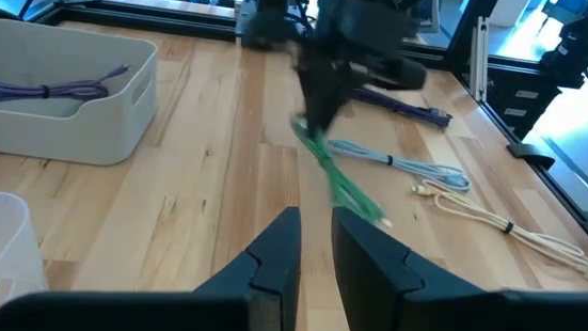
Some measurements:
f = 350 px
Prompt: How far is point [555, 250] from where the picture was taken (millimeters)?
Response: 347mm

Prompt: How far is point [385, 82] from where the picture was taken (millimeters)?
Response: 370mm

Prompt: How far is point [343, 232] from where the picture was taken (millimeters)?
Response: 91mm

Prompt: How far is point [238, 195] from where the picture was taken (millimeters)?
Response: 343mm

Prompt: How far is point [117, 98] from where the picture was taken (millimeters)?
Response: 302mm

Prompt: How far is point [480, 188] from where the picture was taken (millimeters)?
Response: 413mm

